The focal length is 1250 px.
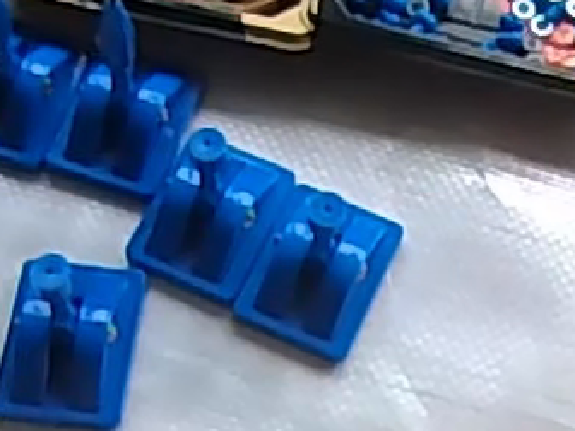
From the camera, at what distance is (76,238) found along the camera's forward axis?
1.170ft

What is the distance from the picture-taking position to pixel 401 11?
38.3 centimetres

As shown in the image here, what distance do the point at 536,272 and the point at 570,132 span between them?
4.9cm

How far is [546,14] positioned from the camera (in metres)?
0.39

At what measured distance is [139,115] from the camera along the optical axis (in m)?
0.36

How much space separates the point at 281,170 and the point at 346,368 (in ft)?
0.20

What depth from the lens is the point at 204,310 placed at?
1.134 ft

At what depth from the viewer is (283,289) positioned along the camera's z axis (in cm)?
33.9

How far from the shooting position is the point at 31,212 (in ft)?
1.18

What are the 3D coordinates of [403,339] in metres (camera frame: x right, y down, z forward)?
(0.032, 0.034, 0.344)

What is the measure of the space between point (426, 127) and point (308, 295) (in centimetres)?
7.0

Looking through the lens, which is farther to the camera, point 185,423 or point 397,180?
point 397,180

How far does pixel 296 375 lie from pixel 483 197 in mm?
77

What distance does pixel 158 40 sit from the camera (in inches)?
14.92

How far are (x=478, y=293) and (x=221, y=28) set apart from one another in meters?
0.11

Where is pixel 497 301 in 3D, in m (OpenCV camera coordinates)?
(0.059, 0.024, 0.347)

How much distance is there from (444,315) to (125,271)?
90mm

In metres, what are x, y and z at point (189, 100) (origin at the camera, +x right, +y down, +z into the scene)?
(-0.029, -0.034, 0.369)

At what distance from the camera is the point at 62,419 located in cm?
32.7
